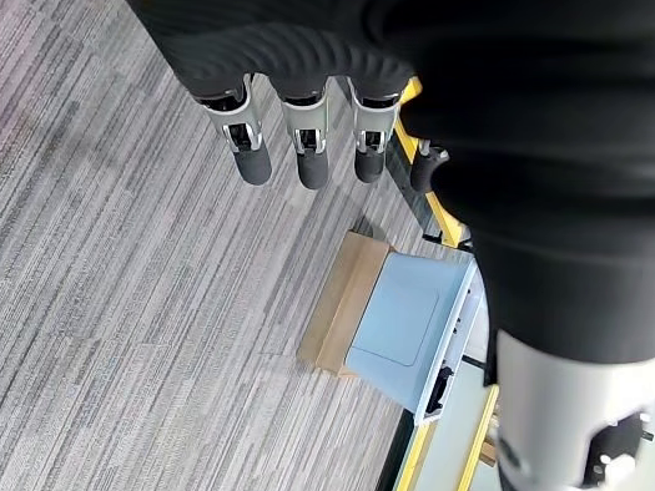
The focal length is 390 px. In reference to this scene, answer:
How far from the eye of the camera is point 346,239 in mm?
979

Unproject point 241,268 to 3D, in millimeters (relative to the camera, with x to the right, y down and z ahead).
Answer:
(-162, 44, 737)

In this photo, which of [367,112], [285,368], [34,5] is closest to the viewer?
[367,112]

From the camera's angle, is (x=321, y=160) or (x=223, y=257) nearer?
(x=321, y=160)

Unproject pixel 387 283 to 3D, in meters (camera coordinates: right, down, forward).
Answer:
(0.142, 0.091, 0.919)

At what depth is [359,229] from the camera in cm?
102.7

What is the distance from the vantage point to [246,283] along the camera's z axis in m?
0.755

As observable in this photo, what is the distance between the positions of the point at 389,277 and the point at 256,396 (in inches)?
16.12

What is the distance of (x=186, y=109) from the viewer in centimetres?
56.7

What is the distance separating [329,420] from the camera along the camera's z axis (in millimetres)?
1172

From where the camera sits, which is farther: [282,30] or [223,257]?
[223,257]

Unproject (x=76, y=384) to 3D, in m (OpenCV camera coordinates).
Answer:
(-0.353, 0.197, 0.550)

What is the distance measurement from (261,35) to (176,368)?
2.264 feet

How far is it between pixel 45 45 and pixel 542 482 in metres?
0.548

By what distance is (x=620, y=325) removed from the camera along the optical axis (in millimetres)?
54

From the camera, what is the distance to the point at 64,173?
0.472 metres

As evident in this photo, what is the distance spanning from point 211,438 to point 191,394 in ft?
0.458

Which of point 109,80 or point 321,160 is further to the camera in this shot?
point 109,80

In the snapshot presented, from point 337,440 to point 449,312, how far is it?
0.692m

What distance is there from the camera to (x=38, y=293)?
1.590 feet

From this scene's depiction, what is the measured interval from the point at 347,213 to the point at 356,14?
897 mm

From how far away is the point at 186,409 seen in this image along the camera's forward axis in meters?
0.713

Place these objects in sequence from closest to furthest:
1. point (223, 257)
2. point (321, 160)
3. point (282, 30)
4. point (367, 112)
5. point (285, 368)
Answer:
point (282, 30)
point (367, 112)
point (321, 160)
point (223, 257)
point (285, 368)
